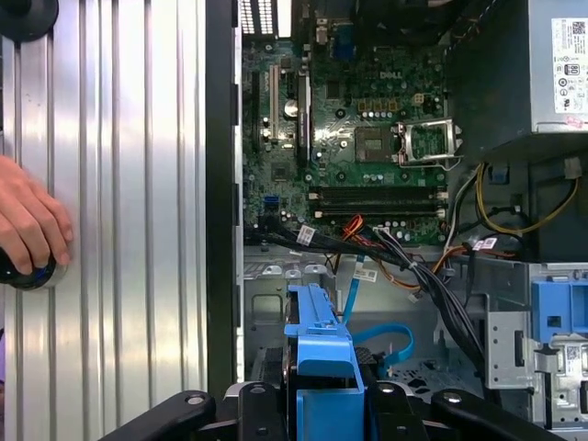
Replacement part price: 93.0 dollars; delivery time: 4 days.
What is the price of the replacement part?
93.0 dollars
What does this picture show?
A gripper holding a blue part over an open desktop computer case with a green circuit board inside, beside a ridged metal surface where a person's hand rests.
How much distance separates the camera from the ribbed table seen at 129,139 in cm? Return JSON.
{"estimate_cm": 44.2}
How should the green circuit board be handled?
By its edges, guarding against static
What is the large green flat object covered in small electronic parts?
A computer motherboard
